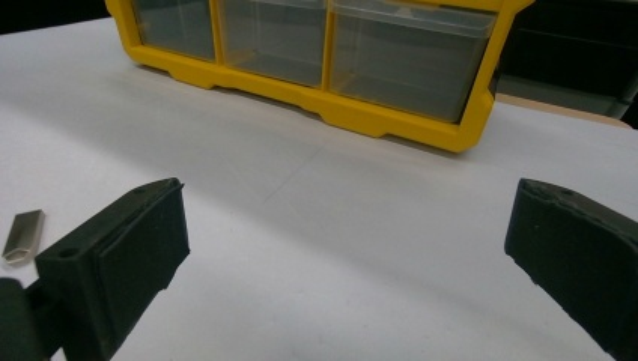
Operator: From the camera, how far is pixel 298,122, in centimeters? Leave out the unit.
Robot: 29.9
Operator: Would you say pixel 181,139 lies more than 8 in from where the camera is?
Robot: yep
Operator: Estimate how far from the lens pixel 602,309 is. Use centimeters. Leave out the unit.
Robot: 6.6
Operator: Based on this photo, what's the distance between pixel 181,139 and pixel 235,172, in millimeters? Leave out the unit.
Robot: 66
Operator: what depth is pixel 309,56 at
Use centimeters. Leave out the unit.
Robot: 28.3
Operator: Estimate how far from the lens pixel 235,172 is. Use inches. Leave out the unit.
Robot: 9.2
